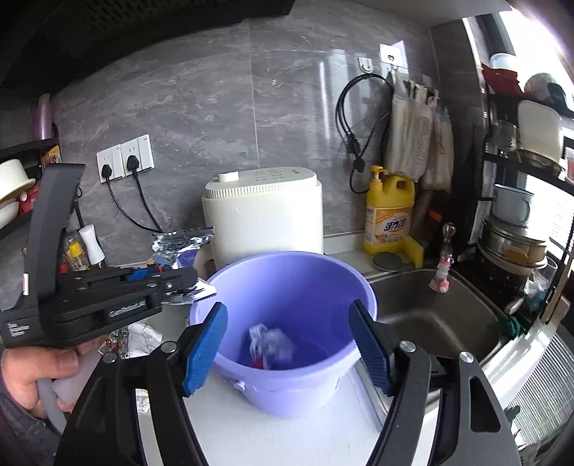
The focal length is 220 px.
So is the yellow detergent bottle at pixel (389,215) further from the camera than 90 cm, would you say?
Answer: Nope
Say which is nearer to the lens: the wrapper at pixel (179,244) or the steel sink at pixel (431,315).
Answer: wrapper
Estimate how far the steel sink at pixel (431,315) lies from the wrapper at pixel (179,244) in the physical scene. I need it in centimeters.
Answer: 64.4
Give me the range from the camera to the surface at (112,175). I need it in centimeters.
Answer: 41.4
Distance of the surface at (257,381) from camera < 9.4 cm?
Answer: Nope
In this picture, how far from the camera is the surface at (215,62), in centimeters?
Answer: 36.2
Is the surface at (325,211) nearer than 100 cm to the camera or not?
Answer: Yep
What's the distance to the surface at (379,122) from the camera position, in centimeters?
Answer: 48.4
